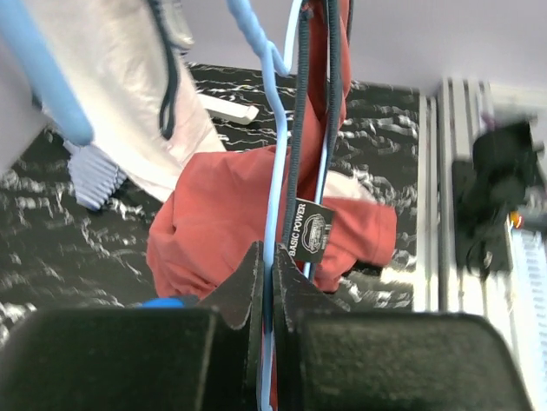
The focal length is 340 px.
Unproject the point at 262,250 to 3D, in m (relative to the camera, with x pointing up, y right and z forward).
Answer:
(-0.017, -0.004, 0.130)

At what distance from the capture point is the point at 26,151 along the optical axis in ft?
2.04

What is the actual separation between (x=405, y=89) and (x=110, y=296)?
2.088 feet

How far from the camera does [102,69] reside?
1.380 ft

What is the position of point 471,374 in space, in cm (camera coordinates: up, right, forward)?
(-1.5, 1.8, 3.0)

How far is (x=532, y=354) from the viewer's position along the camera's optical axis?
0.40 meters

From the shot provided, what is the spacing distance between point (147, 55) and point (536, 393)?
59.5cm

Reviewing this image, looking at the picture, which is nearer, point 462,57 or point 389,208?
point 389,208

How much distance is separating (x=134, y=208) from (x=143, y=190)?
0.119 feet

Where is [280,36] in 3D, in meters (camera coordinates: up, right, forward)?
(0.337, 0.013, 0.676)

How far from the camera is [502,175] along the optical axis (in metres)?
0.40

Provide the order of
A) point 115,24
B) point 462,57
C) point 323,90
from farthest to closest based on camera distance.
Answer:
point 462,57 → point 115,24 → point 323,90

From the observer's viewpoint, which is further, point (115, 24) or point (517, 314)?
point (517, 314)

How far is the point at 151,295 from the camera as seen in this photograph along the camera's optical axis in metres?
0.46

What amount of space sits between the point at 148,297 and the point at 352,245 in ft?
0.94

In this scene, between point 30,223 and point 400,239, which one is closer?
point 400,239

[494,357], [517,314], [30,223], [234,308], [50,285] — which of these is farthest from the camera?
[30,223]

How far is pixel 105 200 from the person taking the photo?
544 millimetres

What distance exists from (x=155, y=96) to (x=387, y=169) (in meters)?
0.37

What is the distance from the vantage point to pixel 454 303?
1.424 ft

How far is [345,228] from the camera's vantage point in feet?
1.49

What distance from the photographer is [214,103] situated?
0.64 meters

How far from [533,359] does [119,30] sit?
1.996 ft
